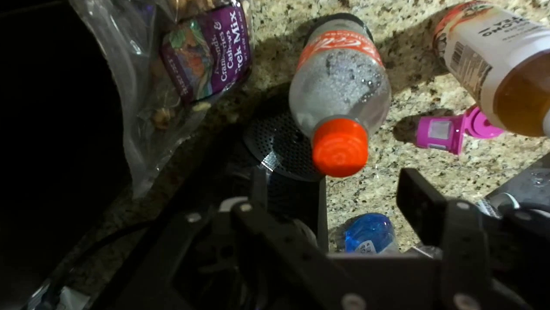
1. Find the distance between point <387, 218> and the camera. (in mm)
469
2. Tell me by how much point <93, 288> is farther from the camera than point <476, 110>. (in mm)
88
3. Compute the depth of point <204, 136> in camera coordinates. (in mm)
446
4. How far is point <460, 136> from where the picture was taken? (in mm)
333
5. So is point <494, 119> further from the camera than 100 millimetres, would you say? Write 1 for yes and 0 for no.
1
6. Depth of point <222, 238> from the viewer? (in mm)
113
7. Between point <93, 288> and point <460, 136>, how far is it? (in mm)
508
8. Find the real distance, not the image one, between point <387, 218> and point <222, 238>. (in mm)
406
